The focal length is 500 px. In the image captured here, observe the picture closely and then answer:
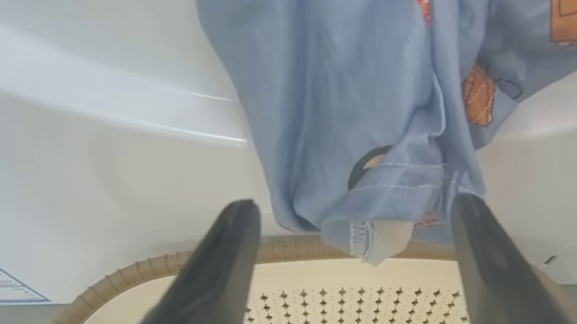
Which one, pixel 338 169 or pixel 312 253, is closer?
pixel 338 169

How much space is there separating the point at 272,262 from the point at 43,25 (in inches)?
6.61

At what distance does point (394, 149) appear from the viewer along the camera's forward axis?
0.479 ft

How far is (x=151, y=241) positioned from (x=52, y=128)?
4.35 inches

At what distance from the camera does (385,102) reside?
0.146 m

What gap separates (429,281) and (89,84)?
21.9 cm

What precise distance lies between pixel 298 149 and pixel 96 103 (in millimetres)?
95

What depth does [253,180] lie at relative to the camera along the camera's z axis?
0.251 m

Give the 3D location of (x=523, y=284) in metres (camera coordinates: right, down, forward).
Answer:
(0.034, 0.018, 0.069)

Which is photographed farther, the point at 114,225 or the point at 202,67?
the point at 114,225

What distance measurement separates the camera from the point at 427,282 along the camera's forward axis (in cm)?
30.7

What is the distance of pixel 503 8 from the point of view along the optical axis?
14.5 centimetres

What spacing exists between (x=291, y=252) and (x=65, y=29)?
16.1cm

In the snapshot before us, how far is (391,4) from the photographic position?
0.140 metres

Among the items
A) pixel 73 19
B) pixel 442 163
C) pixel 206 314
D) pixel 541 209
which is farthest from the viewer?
pixel 541 209

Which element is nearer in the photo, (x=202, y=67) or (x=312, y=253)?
(x=202, y=67)

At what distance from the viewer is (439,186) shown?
5.94 inches

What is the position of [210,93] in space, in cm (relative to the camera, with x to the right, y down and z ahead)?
(-3.3, -3.0, 22.2)

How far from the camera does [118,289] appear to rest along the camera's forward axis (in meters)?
0.287

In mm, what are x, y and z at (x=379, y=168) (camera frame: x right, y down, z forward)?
(27, 2, 147)

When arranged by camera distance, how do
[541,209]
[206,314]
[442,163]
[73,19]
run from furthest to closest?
[541,209]
[73,19]
[442,163]
[206,314]

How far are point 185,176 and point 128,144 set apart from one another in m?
0.032

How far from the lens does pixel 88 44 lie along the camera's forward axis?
0.204m
